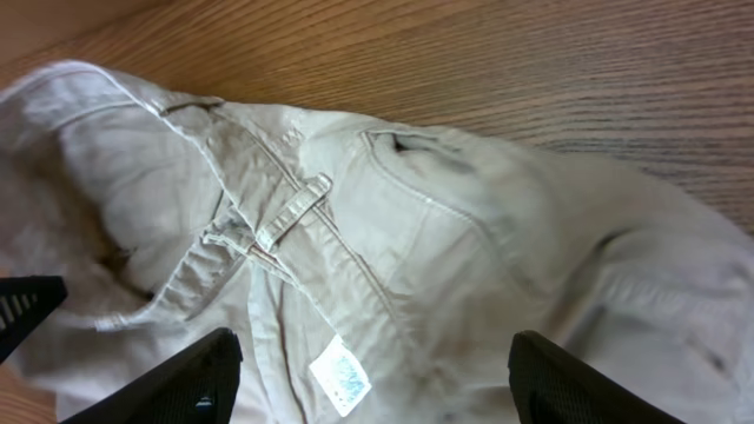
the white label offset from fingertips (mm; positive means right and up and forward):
[-22, -105, 92]
